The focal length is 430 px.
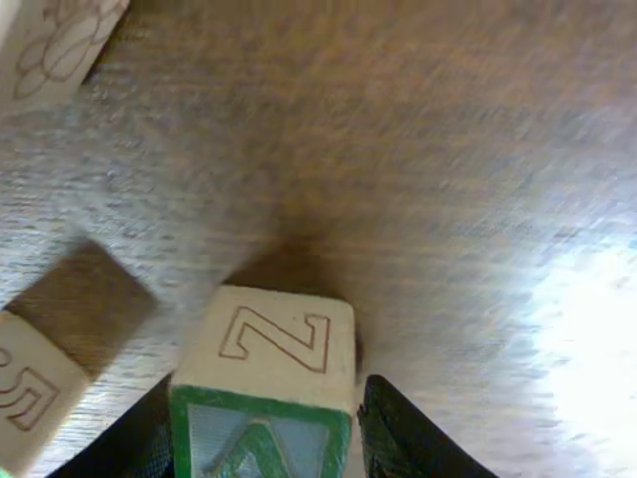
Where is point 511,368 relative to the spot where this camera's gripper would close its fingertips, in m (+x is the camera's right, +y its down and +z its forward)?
(0.052, -0.006, 0.005)

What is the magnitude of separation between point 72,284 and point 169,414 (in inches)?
1.75

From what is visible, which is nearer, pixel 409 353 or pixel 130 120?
pixel 130 120

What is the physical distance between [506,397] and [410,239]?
0.05 m

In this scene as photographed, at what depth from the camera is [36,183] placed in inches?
3.37

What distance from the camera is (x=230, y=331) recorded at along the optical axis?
79 millimetres

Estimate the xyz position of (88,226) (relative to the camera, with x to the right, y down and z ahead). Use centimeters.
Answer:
(-5.0, -0.3, 8.9)

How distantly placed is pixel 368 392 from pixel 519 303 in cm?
3.6

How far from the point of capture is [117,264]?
9.3cm

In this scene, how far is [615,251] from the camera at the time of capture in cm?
8.6

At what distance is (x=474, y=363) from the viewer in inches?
3.91

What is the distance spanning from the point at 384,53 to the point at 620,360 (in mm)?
80

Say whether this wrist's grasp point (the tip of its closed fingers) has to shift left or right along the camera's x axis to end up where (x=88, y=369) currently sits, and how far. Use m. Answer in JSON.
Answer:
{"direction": "left", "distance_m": 0.051}

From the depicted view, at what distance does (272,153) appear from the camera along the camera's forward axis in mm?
81

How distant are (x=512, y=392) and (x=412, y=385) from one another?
0.073 feet

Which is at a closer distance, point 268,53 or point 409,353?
point 268,53

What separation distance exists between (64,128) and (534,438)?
12.6cm

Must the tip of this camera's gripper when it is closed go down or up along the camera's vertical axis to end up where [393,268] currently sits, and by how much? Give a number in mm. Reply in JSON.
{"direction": "up", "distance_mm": 28}

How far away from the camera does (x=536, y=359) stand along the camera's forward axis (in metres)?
0.10

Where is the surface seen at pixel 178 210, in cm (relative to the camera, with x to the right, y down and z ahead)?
(-2.9, -0.6, 8.7)

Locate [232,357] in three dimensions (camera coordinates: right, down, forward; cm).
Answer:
(-1.5, 2.1, 7.4)

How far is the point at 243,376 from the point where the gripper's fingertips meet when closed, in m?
0.03

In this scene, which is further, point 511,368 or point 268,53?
point 511,368

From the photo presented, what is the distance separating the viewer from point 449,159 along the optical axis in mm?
80

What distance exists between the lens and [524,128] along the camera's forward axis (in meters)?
0.08
